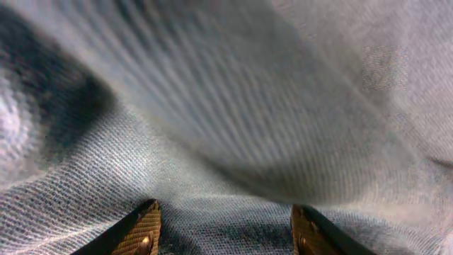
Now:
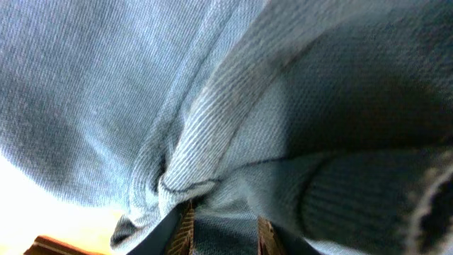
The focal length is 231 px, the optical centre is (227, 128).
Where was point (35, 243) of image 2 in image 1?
out of view
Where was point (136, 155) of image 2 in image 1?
out of view
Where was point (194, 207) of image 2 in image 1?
on the gripper
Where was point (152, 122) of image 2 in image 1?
out of view
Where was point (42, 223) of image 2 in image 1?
out of view
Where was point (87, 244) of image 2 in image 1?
out of view
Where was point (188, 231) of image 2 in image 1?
on the gripper
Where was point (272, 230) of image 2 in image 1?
on the gripper
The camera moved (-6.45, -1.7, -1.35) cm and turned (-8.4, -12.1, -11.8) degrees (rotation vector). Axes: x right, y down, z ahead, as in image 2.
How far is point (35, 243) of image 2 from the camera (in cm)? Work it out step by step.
Same point in image 1: out of view, so can't triangulate
Depth ≈ 23.7 cm
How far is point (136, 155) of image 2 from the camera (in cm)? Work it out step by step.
Same point in image 1: out of view, so can't triangulate
Depth ≈ 9.6 cm
